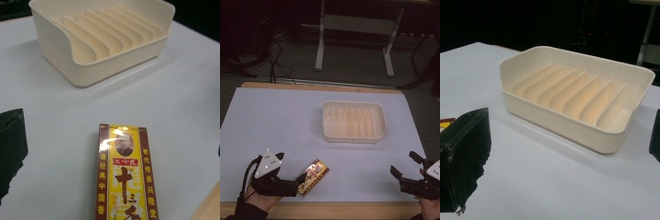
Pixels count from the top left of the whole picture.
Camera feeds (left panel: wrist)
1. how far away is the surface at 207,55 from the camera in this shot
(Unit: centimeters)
Estimated at 45.5 cm.
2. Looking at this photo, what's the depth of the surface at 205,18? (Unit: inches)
27.7 in, roughly.
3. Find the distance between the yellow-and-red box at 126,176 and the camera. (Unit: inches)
8.0 in from the camera.
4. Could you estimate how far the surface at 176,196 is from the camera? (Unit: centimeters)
It's 22.0 cm away.
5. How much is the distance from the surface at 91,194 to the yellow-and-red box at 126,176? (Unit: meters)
approx 0.043 m
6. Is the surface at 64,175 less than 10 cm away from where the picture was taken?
No.
